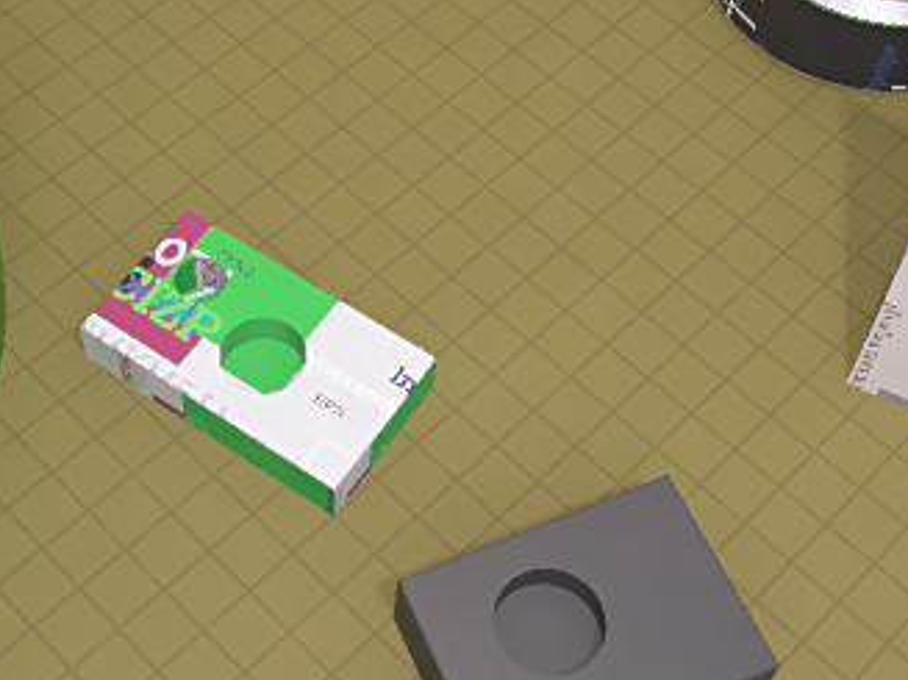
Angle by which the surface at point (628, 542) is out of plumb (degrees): 90
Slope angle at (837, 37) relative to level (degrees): 90
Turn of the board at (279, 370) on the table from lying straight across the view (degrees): 33
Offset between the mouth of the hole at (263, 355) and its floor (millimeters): 9
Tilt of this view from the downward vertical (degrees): 31
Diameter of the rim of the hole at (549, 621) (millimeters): 23
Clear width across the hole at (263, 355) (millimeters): 20
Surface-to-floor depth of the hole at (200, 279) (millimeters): 13
